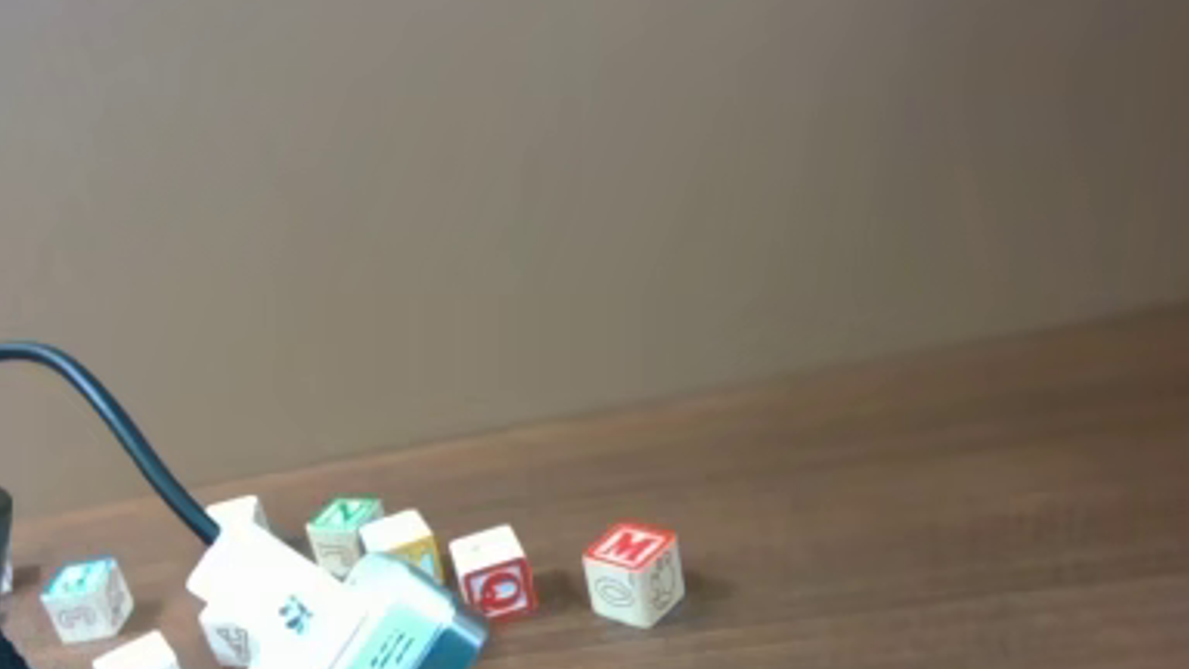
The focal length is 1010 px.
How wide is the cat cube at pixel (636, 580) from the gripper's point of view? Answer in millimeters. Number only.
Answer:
41
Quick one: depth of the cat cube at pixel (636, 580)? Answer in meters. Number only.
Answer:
0.420
